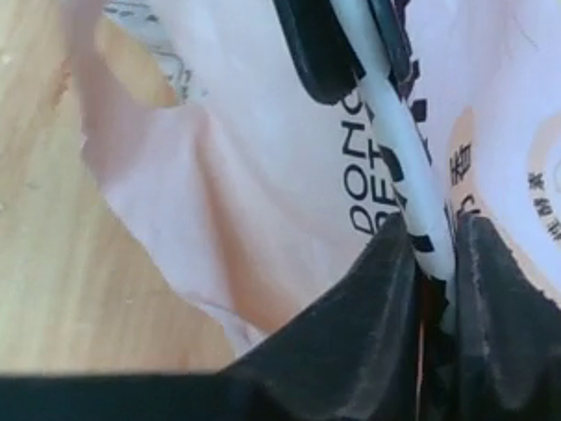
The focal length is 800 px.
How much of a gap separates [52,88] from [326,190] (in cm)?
13.3

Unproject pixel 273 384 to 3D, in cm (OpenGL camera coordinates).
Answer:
(0.0, -1.6, -7.8)

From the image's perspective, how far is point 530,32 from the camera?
16.1 centimetres

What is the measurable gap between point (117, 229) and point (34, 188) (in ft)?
0.095

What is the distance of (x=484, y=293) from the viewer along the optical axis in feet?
0.328

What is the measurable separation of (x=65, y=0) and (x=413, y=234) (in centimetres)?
16.2

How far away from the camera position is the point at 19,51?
0.254 m

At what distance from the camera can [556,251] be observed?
16.6 cm

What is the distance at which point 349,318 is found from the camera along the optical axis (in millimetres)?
96

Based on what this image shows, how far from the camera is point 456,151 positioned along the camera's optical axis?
0.132 meters

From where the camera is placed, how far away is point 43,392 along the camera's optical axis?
0.037m

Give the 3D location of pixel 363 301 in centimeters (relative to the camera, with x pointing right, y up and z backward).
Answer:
(1.1, -1.1, -10.2)

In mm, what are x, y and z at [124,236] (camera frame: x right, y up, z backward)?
(-50, -8, -283)

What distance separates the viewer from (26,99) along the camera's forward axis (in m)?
0.260

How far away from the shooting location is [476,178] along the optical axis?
0.145m
